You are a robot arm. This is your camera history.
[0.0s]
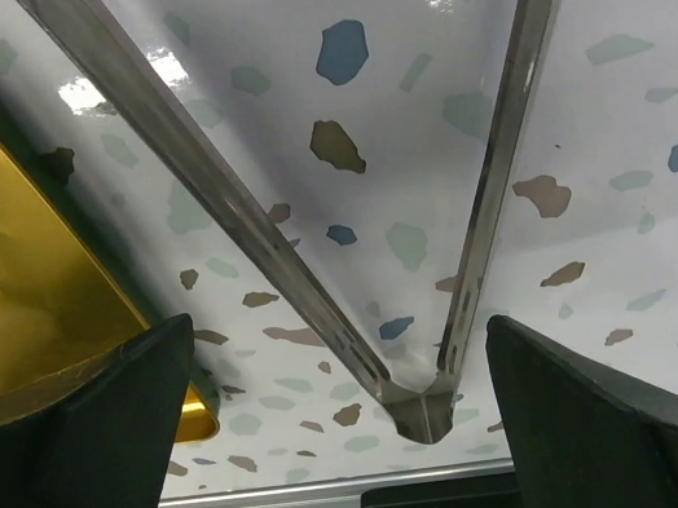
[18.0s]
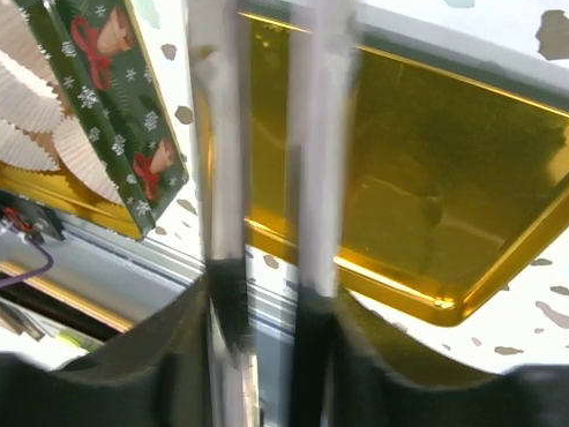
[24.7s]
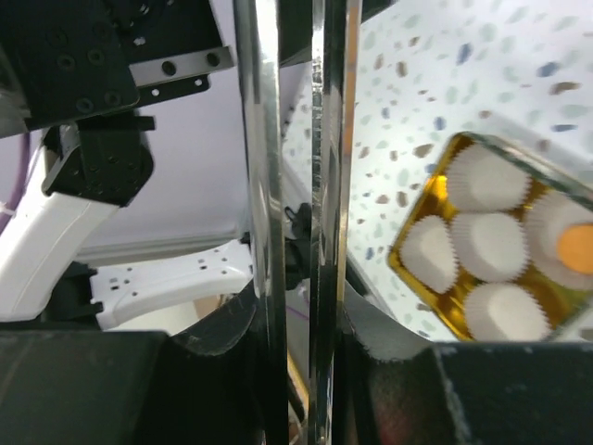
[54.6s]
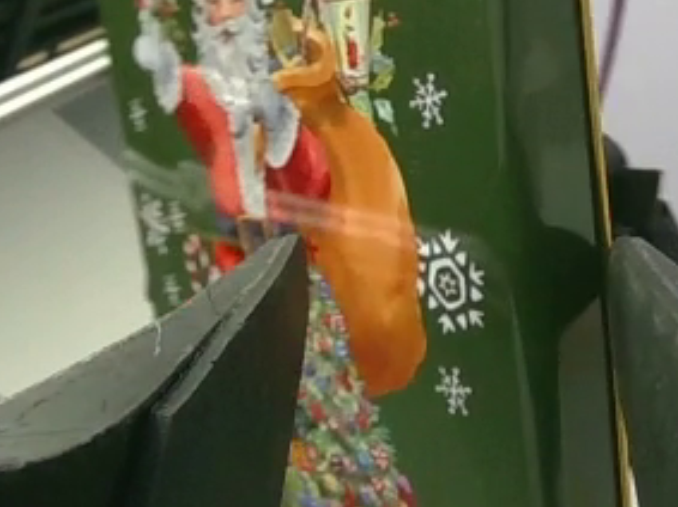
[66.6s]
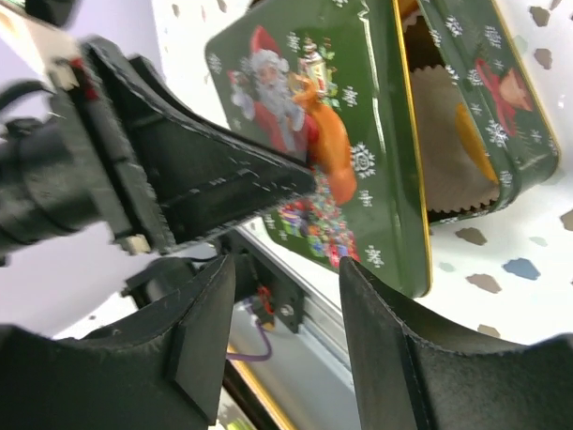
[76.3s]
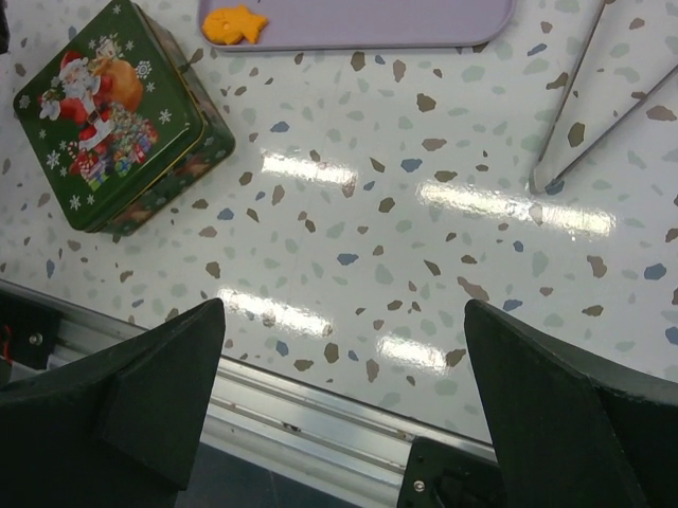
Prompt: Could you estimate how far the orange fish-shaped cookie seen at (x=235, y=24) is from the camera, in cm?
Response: 40.4 centimeters.

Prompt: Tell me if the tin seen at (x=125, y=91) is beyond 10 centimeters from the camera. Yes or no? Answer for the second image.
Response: Yes.

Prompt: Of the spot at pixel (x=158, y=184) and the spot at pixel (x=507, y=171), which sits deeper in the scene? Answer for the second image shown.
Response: The spot at pixel (x=158, y=184).

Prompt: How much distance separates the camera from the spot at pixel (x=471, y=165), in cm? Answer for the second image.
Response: 20.4 centimeters.

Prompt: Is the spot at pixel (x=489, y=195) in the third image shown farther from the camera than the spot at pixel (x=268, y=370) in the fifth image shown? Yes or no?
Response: No.

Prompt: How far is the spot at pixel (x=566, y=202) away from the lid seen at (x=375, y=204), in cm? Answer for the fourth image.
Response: 4.1 centimeters.

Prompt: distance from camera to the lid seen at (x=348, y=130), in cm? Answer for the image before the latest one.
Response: 18.0 centimeters.

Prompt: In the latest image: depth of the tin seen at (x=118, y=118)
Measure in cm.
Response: 37.6 centimeters.

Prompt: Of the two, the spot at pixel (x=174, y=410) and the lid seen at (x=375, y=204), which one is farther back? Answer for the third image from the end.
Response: The lid seen at (x=375, y=204).

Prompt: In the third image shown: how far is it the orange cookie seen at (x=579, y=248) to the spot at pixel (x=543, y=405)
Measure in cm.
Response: 33.6 centimeters.

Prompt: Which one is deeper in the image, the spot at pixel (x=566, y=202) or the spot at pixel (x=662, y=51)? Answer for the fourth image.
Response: The spot at pixel (x=662, y=51).

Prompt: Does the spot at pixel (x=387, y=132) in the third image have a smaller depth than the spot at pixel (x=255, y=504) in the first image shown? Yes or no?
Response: No.

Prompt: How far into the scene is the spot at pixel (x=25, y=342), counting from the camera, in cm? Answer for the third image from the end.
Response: 283.2 centimeters.

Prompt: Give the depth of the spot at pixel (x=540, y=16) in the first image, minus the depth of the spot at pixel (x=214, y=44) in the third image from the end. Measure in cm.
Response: -10.0 centimeters.

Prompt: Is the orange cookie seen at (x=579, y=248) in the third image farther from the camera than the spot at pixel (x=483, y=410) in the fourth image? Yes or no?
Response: Yes.

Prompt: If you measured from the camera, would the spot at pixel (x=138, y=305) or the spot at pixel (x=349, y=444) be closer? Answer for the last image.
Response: The spot at pixel (x=349, y=444).

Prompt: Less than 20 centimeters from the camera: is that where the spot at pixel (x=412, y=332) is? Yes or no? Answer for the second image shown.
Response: No.

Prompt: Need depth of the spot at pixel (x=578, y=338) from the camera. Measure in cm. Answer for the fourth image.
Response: 15.4 centimeters.

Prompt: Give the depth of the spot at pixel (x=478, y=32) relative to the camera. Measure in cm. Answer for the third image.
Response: 36.4 centimeters.

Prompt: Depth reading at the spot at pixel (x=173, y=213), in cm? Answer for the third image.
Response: 77.7 centimeters.

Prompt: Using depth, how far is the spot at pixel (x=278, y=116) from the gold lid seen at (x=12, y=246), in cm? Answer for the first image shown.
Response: 10.1 centimeters.

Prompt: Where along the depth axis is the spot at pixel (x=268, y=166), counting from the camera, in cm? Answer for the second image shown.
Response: 26.6 centimeters.

